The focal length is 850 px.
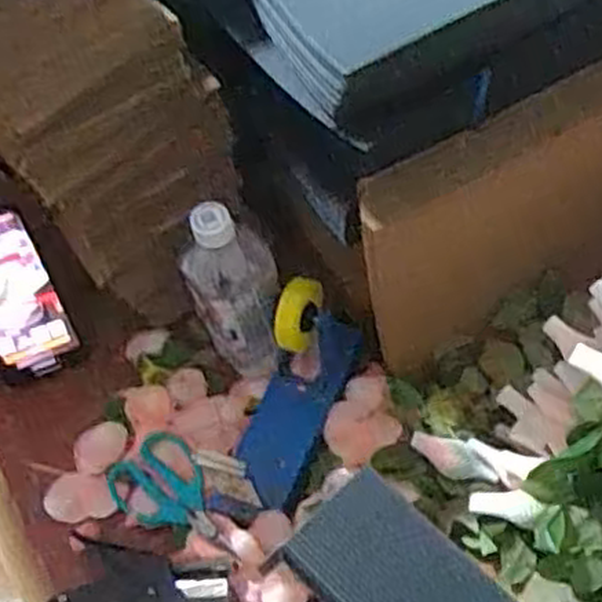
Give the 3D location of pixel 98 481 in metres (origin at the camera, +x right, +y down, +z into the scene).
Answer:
(-0.178, 0.163, 0.775)

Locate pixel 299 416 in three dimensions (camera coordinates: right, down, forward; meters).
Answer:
(0.000, 0.103, 0.749)

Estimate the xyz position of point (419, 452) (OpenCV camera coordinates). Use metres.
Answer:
(0.103, 0.132, 0.727)

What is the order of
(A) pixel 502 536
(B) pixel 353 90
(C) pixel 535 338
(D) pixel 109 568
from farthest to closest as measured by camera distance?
(C) pixel 535 338 > (D) pixel 109 568 > (A) pixel 502 536 > (B) pixel 353 90

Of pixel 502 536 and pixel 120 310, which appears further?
pixel 120 310

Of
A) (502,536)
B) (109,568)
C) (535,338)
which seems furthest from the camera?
(535,338)

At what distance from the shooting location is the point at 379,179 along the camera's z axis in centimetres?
65.7

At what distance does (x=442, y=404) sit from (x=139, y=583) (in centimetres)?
30.1

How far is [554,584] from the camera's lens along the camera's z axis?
64.8 cm

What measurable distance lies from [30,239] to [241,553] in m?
0.324

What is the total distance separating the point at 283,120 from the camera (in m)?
0.785

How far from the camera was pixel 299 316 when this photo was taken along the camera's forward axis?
0.710 metres

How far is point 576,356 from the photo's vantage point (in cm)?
51.6

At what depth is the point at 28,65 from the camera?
60.6cm

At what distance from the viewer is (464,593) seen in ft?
1.662

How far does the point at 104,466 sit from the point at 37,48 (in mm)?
356

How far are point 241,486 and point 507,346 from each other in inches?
10.71

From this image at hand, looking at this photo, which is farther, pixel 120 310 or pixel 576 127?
pixel 120 310

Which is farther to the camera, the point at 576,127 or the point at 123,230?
the point at 123,230

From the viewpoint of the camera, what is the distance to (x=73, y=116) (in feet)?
2.114

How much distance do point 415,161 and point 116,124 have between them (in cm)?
21.8

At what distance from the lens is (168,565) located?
710 mm
